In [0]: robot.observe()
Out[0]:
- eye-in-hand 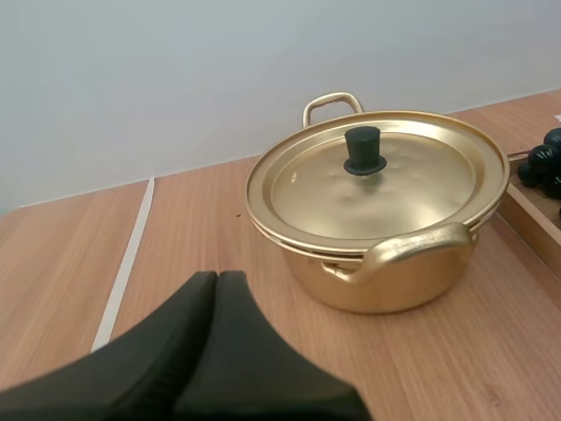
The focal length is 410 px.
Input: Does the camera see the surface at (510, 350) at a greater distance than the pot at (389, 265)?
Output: yes
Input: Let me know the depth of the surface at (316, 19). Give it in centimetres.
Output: Roughly 41.4 cm from the viewpoint.
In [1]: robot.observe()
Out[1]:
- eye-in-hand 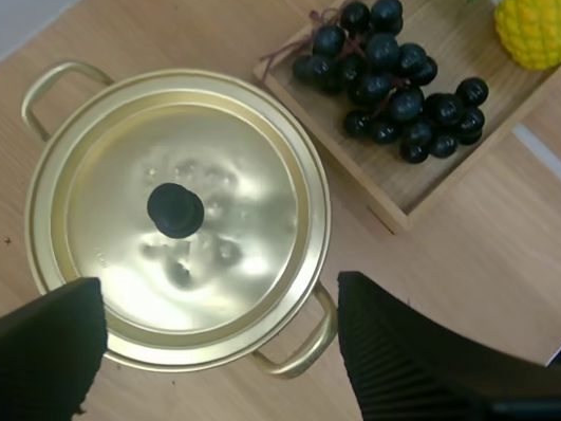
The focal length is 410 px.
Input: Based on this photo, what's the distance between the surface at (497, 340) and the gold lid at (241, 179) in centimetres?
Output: ~22.3 cm
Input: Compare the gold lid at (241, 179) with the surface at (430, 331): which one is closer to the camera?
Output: Should be the surface at (430, 331).
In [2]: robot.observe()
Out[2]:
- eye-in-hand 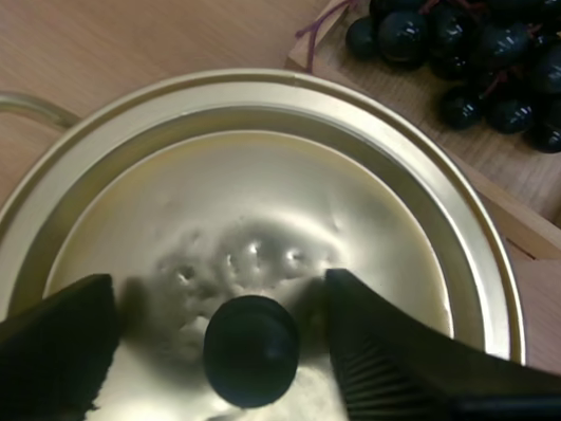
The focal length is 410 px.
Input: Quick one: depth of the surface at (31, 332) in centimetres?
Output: That's 8.2 cm.
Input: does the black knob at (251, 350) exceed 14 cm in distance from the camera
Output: no
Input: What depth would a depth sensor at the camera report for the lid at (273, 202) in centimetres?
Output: It's 13.1 cm away.
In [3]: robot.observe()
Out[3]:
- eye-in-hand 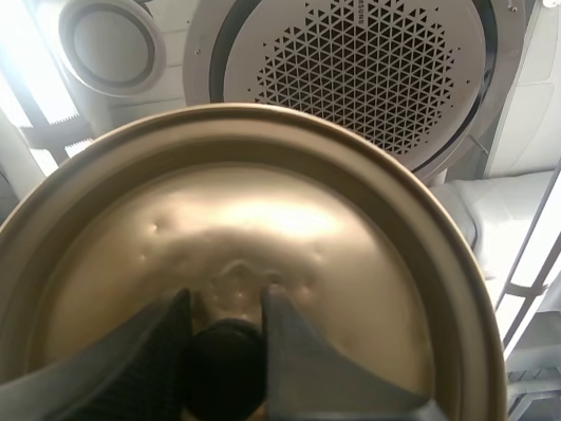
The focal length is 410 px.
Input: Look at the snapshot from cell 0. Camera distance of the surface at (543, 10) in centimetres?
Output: 42.6 cm, roughly.
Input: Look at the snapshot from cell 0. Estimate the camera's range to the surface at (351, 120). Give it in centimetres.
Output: It's about 34.4 cm away.
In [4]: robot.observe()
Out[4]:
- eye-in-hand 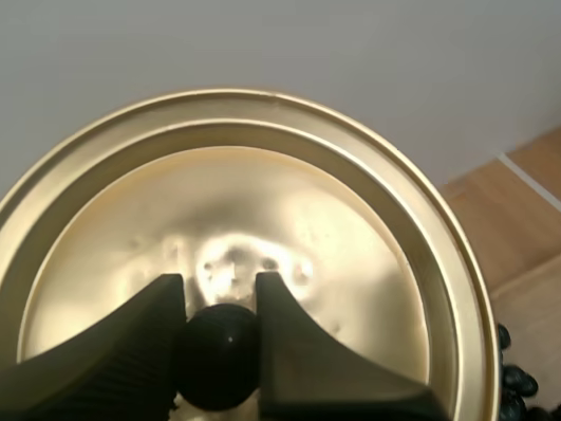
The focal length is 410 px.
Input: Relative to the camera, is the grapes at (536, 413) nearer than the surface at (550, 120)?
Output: yes
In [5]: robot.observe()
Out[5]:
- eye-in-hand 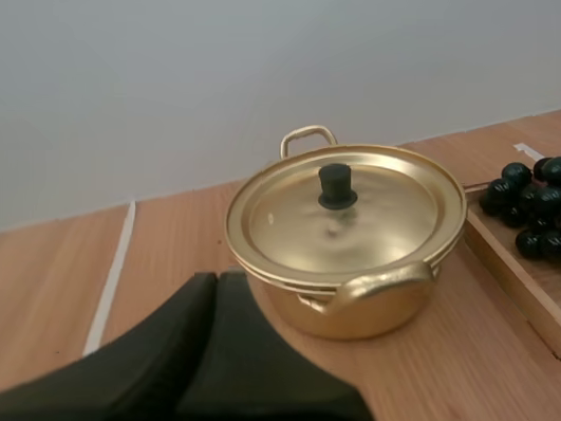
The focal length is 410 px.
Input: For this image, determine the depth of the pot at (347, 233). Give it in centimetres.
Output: Approximately 27.1 cm.
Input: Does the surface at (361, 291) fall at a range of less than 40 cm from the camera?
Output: yes
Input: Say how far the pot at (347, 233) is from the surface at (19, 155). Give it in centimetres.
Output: 40.2 cm
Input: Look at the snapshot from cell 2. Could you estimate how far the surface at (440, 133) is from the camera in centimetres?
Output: The camera is 20.6 cm from the surface at (440, 133).
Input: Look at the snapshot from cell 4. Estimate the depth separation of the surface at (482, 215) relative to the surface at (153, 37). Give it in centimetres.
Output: Something like 29.5 cm.
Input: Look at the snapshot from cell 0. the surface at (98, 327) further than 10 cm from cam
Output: yes
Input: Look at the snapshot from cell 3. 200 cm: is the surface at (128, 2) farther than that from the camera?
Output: no
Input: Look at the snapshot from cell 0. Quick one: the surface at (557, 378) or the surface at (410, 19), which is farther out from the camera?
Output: The surface at (410, 19), I'd say.
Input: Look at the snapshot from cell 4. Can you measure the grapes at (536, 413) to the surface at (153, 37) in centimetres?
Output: Roughly 41.1 cm.
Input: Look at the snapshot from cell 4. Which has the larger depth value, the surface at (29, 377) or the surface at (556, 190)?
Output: The surface at (556, 190), it's more distant.
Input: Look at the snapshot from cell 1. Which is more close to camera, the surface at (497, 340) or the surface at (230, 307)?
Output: The surface at (230, 307), it seems.
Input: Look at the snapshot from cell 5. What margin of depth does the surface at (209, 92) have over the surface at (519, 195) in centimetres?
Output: The surface at (209, 92) is farther by 12.3 cm.
